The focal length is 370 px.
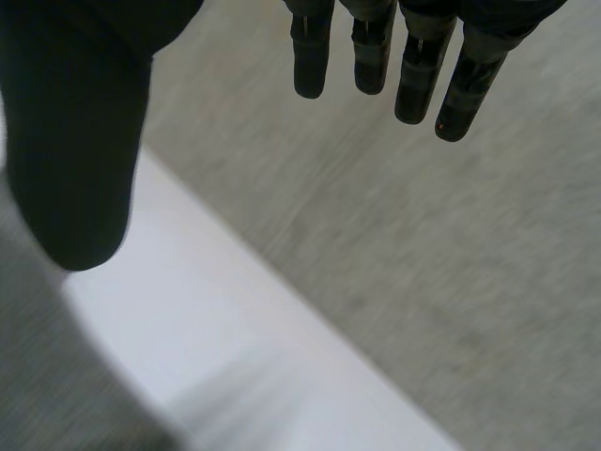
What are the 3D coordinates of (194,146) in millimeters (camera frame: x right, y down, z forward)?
(-234, -174, 846)

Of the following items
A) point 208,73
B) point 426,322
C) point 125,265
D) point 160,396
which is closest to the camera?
point 160,396

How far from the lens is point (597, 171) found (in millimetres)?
550

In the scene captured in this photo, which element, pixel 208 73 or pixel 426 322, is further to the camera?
pixel 208 73

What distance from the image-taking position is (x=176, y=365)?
16.13 inches

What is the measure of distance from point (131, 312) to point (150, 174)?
0.438 m

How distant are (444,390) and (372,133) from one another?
1.561 feet

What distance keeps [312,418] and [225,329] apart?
0.535ft

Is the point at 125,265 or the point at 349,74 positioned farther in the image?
the point at 349,74

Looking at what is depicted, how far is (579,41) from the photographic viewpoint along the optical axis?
0.555 m

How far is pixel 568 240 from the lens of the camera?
0.566 meters

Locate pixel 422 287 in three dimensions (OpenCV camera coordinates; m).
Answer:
(0.222, 0.115, 0.656)

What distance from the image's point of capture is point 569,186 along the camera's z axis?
22.22 inches

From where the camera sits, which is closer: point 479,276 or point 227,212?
point 479,276

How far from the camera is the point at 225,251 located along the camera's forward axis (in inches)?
28.16

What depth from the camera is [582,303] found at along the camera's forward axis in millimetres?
561

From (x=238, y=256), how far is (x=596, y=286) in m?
0.595

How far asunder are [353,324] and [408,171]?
304mm

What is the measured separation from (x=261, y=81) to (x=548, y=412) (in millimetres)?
787

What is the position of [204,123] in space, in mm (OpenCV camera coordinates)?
(-209, -223, 833)

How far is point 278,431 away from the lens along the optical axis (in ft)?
1.379

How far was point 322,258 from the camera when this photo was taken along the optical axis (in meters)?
0.729

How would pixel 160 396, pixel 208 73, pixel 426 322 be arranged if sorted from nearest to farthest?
1. pixel 160 396
2. pixel 426 322
3. pixel 208 73
